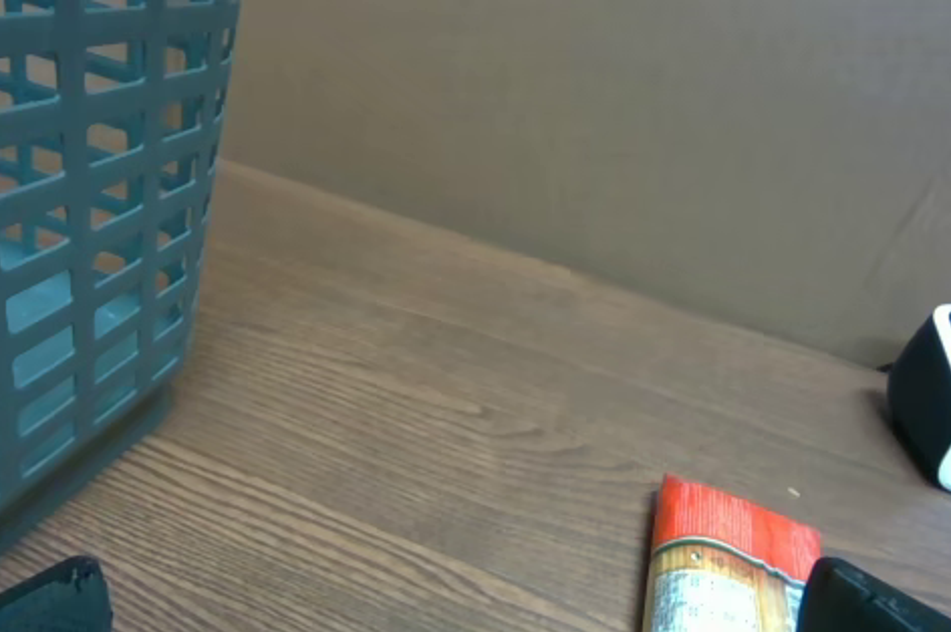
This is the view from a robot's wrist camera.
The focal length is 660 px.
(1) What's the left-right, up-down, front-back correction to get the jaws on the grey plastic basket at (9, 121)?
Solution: In the tool frame, the grey plastic basket is offset from the fingertips by 11.3 cm to the left, 5.5 cm up and 11.0 cm forward.
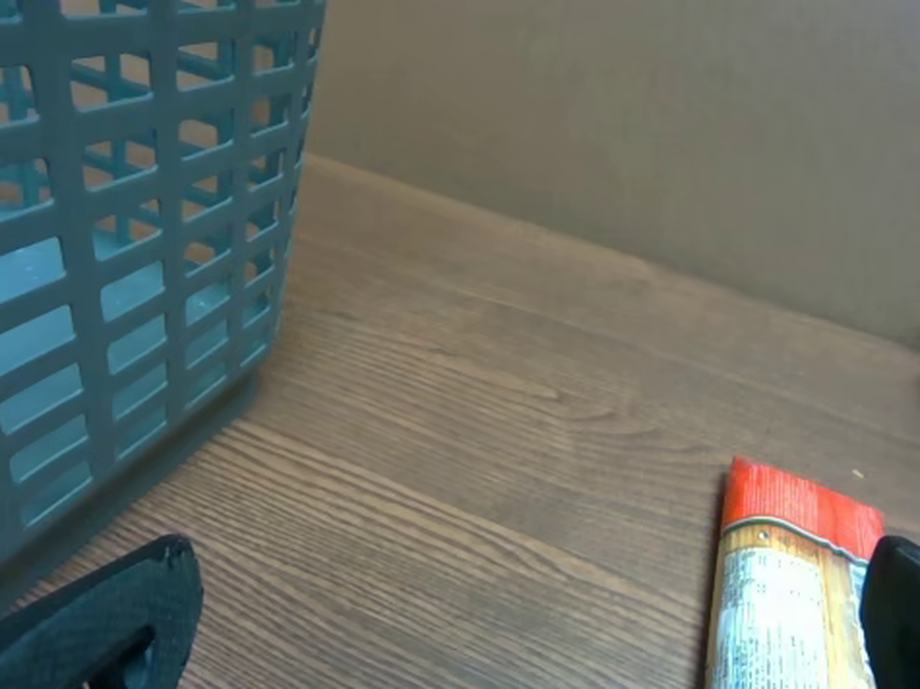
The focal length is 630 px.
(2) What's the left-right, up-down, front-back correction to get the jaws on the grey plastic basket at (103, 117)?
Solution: In the tool frame, the grey plastic basket is offset from the fingertips by 11.3 cm to the left, 5.5 cm up and 11.0 cm forward.
